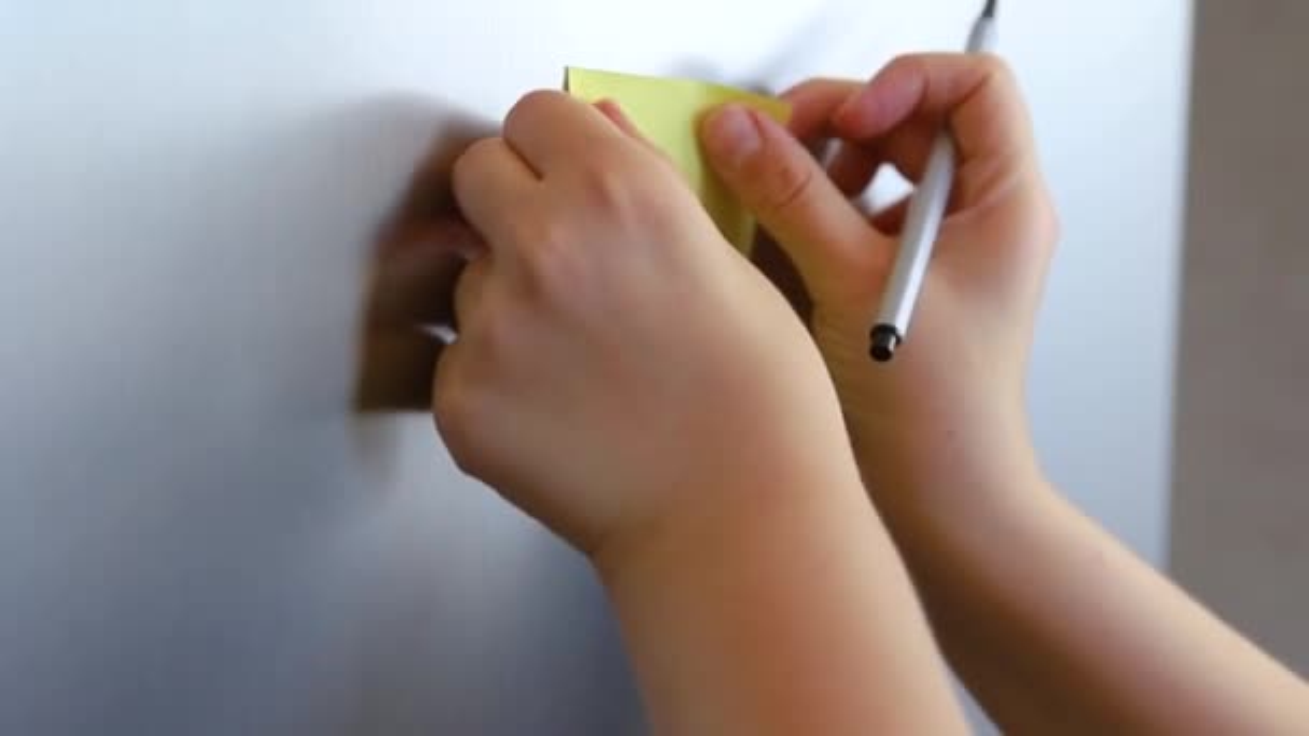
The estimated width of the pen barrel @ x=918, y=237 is 0.8 centimeters.
